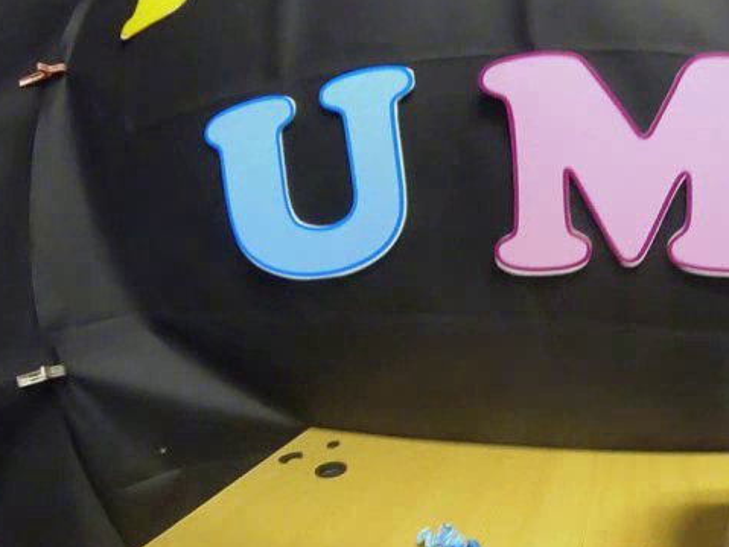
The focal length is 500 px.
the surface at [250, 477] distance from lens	71 cm.
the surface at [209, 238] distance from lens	82 cm.
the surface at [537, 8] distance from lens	52 cm.
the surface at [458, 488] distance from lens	58 cm.
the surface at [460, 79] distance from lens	59 cm.
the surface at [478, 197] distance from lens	61 cm.
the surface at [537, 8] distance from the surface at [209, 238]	64 cm.
